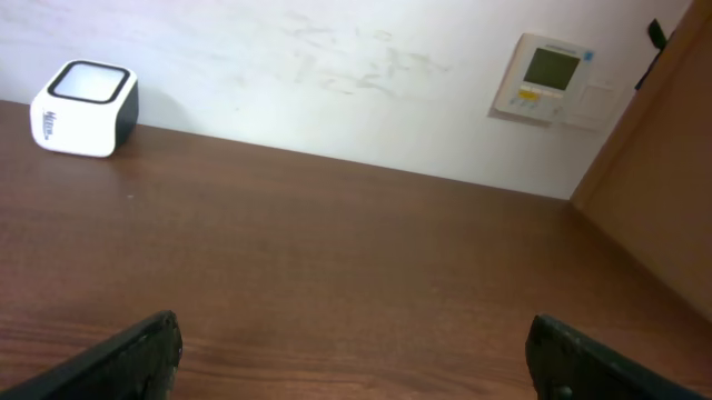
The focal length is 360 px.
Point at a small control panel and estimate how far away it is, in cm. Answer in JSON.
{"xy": [547, 76], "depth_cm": 60.4}
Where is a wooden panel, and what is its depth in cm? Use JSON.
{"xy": [668, 177], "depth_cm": 55.7}
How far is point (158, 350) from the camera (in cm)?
8.5
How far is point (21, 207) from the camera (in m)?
0.351
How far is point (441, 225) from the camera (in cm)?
51.8
